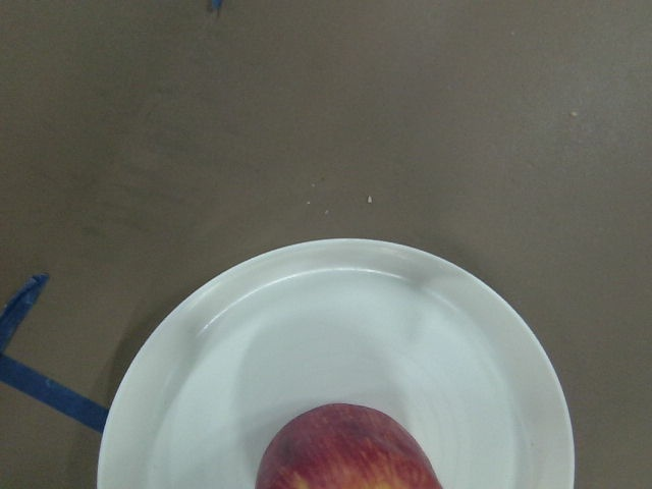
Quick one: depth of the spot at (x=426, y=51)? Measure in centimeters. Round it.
20
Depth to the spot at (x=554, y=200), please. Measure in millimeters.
208
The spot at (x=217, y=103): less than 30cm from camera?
yep
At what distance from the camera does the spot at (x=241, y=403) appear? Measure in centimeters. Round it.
19
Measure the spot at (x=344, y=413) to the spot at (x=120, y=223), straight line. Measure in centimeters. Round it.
12
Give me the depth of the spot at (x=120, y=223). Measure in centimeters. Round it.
19
